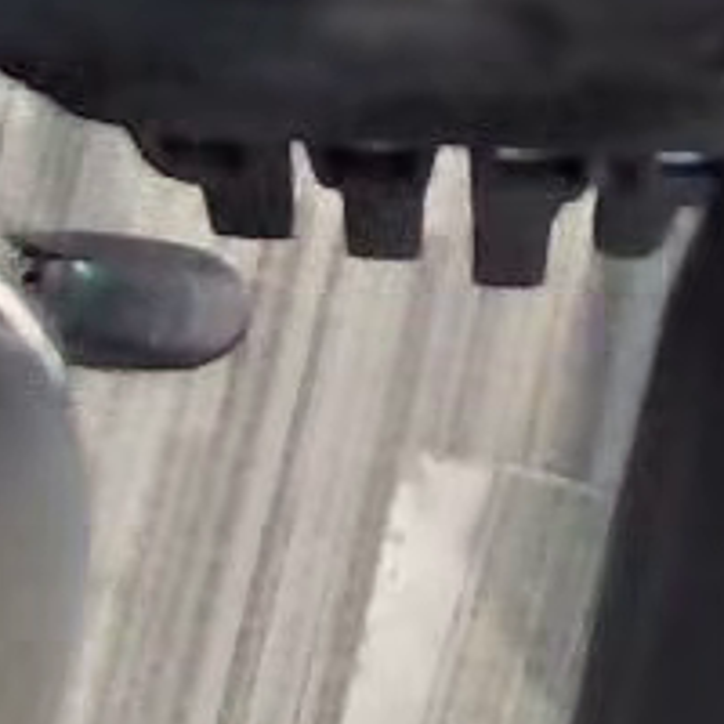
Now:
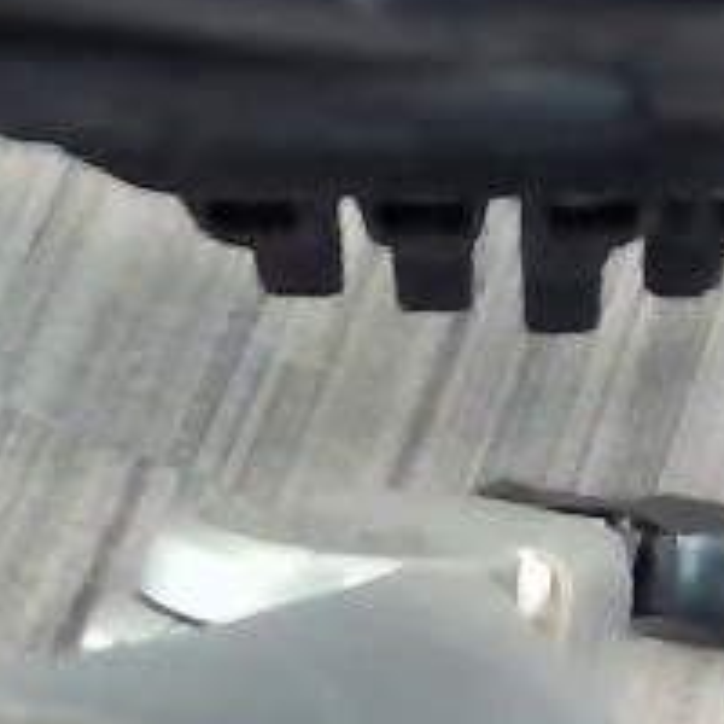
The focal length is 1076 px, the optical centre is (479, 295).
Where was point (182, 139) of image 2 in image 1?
on the gripper
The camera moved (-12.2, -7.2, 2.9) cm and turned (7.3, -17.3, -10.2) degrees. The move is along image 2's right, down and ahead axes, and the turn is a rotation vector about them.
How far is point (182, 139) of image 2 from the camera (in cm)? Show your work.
In image 1: it moves with the camera, so can't triangulate
Depth by eye ≈ 7.2 cm
